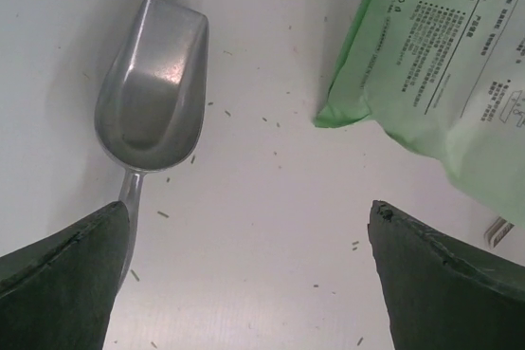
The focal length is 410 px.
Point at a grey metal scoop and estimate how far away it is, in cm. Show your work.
Position in the image: (151, 102)
Opposite edges: (95, 125), (184, 157)
Size in the image = √((184 − 95)² + (157 − 125)²) = 95 px
Real size ≈ 7.2 cm
Depth = focal length × real size ÷ size in the image = 410 × 7.2 ÷ 95 = 31.1 cm
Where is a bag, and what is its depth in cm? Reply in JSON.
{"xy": [494, 64], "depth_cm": 29.1}
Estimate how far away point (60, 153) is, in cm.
31.8
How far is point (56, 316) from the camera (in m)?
0.093
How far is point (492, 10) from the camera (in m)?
0.296
